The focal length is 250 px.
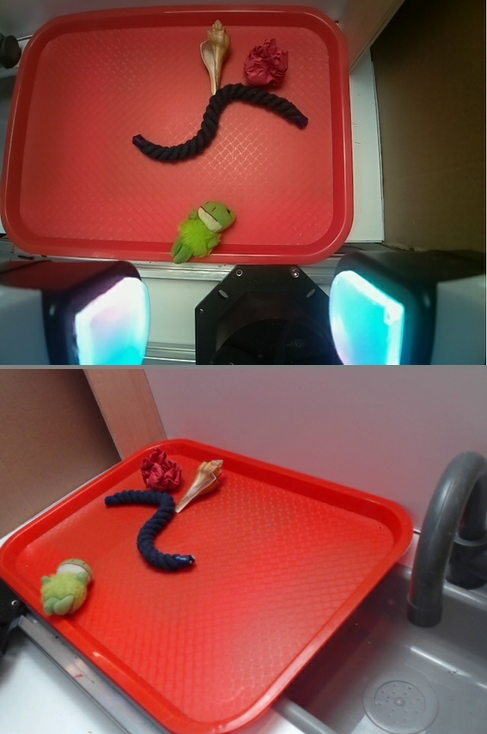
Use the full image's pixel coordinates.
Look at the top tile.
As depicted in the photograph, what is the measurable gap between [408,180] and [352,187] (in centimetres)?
5.3

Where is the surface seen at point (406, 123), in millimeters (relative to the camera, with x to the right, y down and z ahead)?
(173, -62, 239)

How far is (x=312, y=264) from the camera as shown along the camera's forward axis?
0.263 metres

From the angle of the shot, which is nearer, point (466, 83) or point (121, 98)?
point (466, 83)

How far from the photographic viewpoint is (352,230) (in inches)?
10.98

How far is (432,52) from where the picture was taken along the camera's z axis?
7.63 inches

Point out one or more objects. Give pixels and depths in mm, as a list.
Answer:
- cardboard wall (434, 121): 201 mm
- green animal (202, 230): 250 mm

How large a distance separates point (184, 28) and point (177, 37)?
1.3 cm

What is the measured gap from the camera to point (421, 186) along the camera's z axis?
220 mm

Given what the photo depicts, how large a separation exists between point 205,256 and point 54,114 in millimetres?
247

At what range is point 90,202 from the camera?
0.930 ft

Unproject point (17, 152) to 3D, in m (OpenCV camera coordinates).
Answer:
(-0.258, -0.041, 0.282)

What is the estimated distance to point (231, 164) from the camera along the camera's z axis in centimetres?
28.5

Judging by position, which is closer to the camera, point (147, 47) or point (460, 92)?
point (460, 92)

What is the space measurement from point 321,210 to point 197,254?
14.4cm

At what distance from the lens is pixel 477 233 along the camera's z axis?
0.158 m

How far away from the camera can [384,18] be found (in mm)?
217
